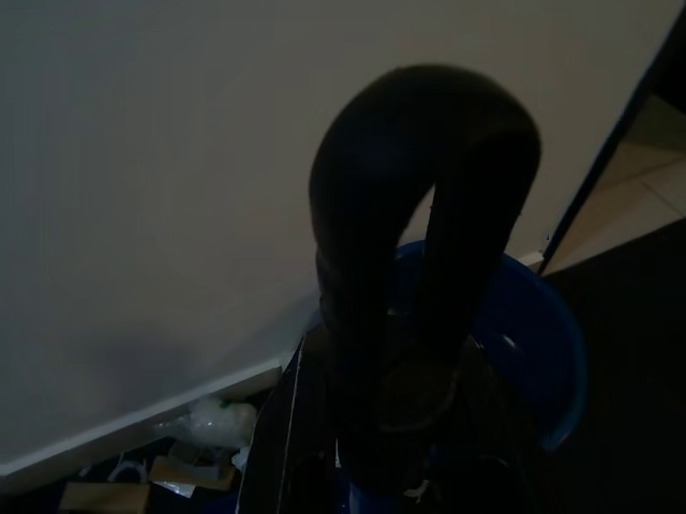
- What's the camera's distance to the surface at (271, 51)?
A. 21.9 centimetres
B. 51.2 centimetres
C. 33.5 centimetres
- C. 33.5 centimetres
- How do the surface at (315, 63) and the surface at (77, 422) compare, which is closer to the camera?
A. the surface at (77, 422)
B. the surface at (315, 63)
- B. the surface at (315, 63)
- What depth does the camera see the surface at (163, 453) at?
A. 127.6 centimetres
B. 68.9 centimetres
- B. 68.9 centimetres
- Quick one: depth of the surface at (103, 437)?
A. 97.8 centimetres
B. 64.1 centimetres
- B. 64.1 centimetres
- I want the one farther from the camera, the surface at (132, 189) or the surface at (223, 311).
A. the surface at (132, 189)
B. the surface at (223, 311)
- B. the surface at (223, 311)
